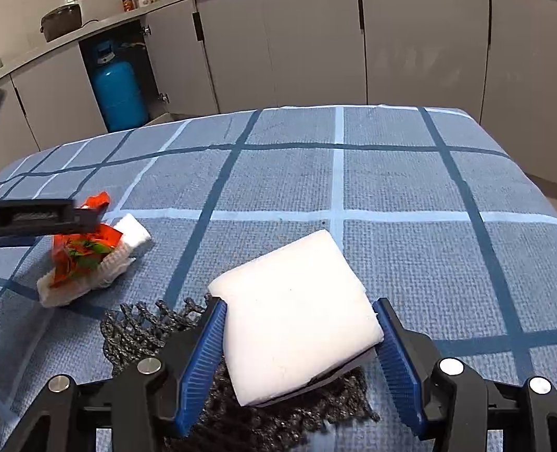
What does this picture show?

A robot gripper is over a table with a blue checked cloth, near a white squarish object, some dark crinkly material and a crumpled orange and white item, with cabinets behind.

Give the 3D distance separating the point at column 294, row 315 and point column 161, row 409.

5.8 cm.

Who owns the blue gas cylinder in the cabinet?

I can't tell from the photo who owns it.

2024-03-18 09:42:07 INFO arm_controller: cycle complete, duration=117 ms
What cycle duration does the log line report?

The log line reports a cycle duration of 117 ms.

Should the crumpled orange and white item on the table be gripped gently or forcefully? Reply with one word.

Gently

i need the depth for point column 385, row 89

103.2 cm.

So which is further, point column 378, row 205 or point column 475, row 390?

Point column 378, row 205.

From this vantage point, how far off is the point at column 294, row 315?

11.0 cm.

